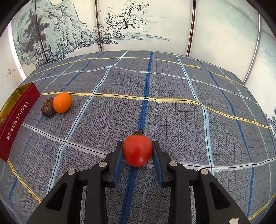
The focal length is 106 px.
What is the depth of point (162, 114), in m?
0.16
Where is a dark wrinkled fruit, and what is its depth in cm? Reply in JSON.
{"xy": [47, 109], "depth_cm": 14.9}
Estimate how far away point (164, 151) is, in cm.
12.2
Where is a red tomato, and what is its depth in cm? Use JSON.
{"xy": [137, 150], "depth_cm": 9.7}
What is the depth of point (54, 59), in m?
0.52
